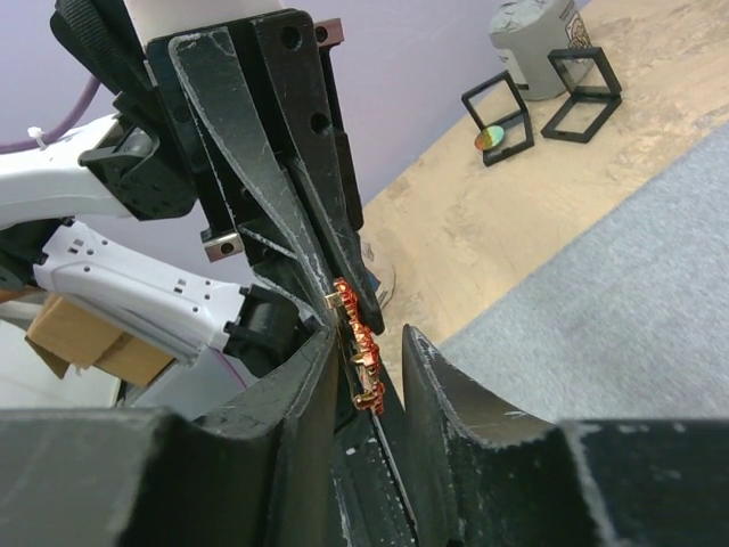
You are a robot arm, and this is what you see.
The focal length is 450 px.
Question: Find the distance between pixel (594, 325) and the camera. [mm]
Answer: 394

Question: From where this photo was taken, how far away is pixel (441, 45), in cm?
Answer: 68.4

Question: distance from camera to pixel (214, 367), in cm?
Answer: 76.8

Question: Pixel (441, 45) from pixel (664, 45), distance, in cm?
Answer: 29.9

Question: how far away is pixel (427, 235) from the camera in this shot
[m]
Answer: 0.617

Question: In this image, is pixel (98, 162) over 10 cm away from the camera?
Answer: yes

